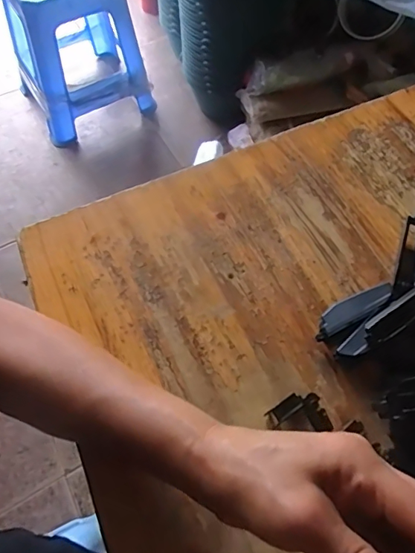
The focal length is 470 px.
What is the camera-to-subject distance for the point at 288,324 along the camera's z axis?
14.76 inches

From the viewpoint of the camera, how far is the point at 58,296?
1.256 feet

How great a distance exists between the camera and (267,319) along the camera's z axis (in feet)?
1.235

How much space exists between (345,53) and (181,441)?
4.198 feet

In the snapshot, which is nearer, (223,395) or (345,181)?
(223,395)

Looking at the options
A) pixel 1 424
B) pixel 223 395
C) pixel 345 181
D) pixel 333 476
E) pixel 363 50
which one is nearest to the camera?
pixel 333 476

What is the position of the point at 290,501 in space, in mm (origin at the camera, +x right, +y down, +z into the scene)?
(37, 98, 223)

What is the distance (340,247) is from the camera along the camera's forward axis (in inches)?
16.00

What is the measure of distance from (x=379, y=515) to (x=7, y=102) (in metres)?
1.582

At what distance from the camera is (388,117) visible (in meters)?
0.479

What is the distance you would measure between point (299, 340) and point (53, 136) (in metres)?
1.272

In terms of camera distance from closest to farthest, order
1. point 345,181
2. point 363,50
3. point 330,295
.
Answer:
point 330,295 → point 345,181 → point 363,50

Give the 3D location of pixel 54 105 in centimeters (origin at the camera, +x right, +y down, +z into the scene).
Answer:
(-45.3, -50.8, 133.6)

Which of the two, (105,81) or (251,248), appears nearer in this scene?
(251,248)

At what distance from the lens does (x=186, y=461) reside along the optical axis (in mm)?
256

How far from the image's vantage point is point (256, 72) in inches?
47.88

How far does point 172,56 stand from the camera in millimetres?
1664

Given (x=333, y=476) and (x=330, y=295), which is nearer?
(x=333, y=476)

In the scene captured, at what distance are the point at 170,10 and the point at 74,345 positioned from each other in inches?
57.58

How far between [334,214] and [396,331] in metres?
0.123

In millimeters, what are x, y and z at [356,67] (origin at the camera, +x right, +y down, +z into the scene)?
(421, -591, 1261)

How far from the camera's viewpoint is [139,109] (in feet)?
4.898

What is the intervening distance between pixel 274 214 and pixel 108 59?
148.7cm
